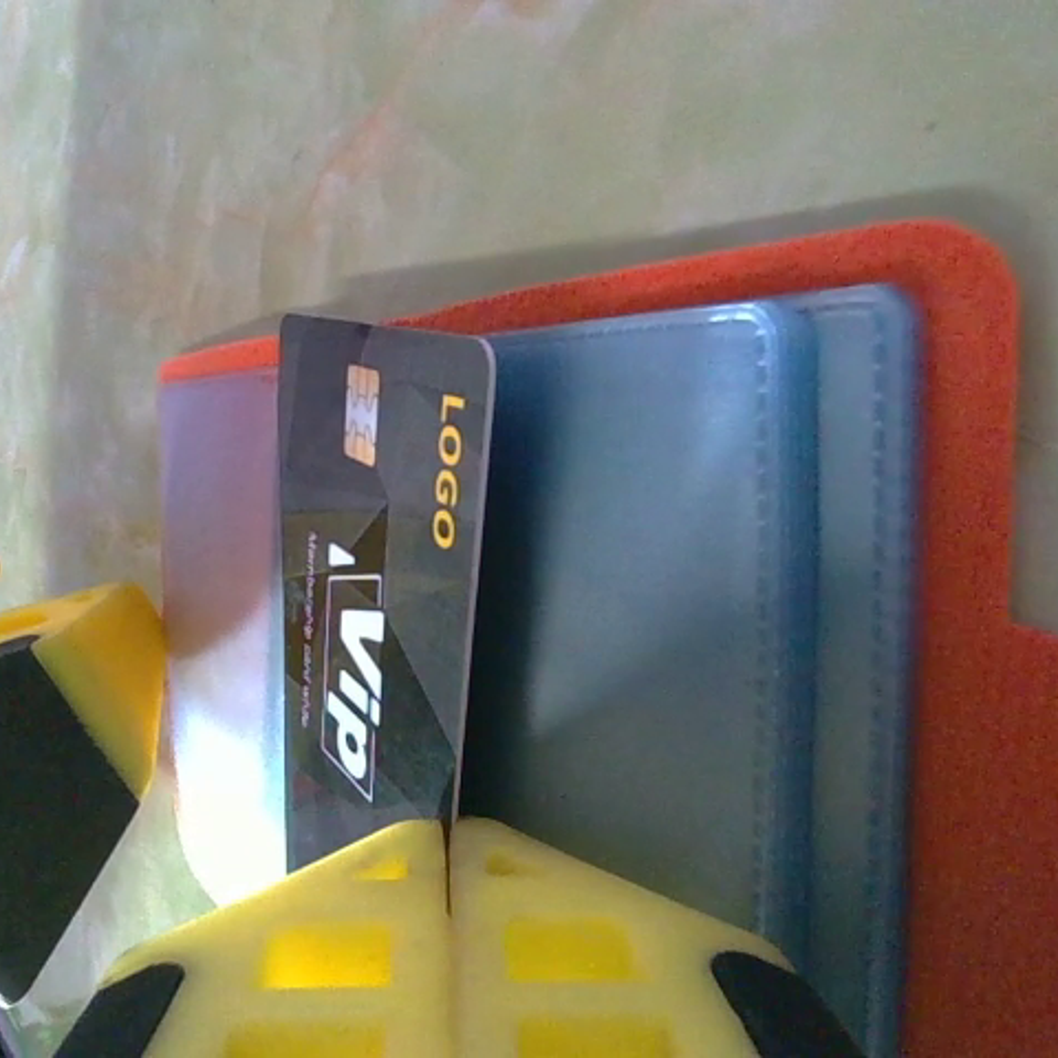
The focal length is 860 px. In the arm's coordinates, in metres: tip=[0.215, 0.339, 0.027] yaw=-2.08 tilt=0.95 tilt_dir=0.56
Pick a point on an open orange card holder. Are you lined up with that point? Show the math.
Open orange card holder: pixel (1021, 730)
Spot straight below the gripper: (543, 831)
Offset right in the picture ≈ 0.050 m
Offset up in the picture ≈ 0.022 m
Picture right, in the arm's axes = (cos(yaw), sin(yaw)) = (cos(-2.08), sin(-2.08)) = (-0.487, -0.873)
Picture up, in the arm's axes = (-sin(yaw), cos(yaw)) = (0.873, -0.487)
Move = offset right * picture right + offset up * picture up = 0.050 * (-0.487, -0.873) + 0.022 * (0.873, -0.487) = (-0.005, -0.054) m
New position = tip + move = (0.215, 0.339) + (-0.005, -0.054) = (0.210, 0.285) m
Distance to move = sqrt((-0.005)^2 + (-0.054)^2) = 0.054 m
Lined up (within 0.02 m)? 0.054 >= 0.02, so no
